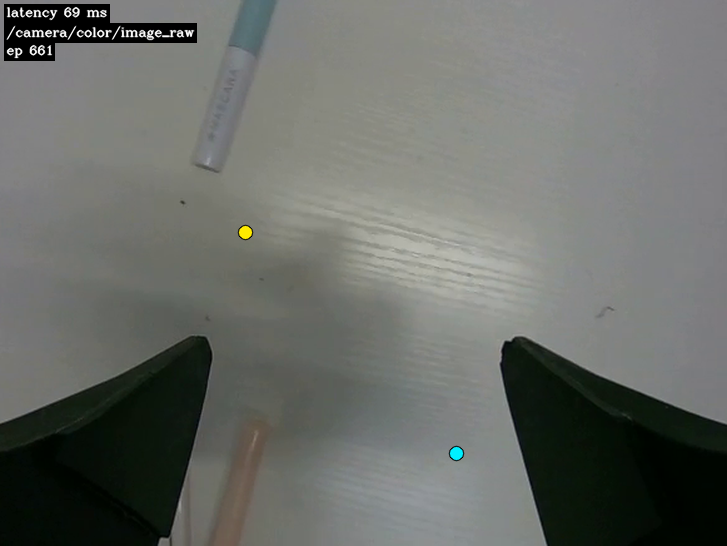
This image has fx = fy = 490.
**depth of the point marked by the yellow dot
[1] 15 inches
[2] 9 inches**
2

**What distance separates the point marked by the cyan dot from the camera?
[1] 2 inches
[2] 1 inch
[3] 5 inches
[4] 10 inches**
4

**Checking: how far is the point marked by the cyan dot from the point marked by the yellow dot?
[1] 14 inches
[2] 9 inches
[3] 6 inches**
3

